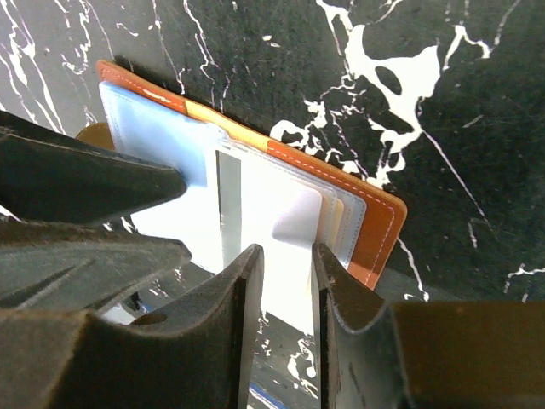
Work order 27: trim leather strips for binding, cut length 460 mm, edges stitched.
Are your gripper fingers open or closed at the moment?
Open, with a gap between them
how far away is point (416, 292) from the camera in this shot
(Unit: centimeters) Just the number.
14.1
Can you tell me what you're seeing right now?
My dark gripper fingers are over an open brown wallet-like item with pale, card-like pieces inside, lying on a black and white marbled surface.
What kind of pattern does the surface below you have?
It has a marble-like pattern of irregular white veins and blotches on black.
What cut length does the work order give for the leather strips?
The work order gives a cut length of 460 mm.
